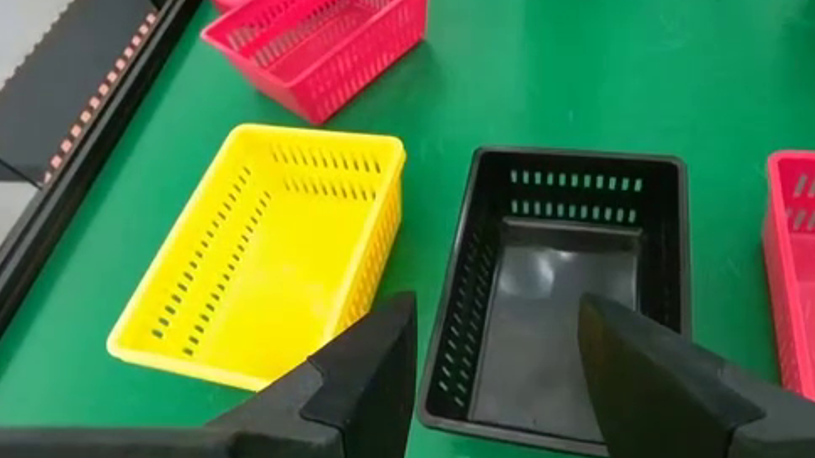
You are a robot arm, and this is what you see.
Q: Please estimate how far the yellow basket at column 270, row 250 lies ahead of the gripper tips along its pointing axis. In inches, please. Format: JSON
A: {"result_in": 8.8}
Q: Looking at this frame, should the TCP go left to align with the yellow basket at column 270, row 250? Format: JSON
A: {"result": true}
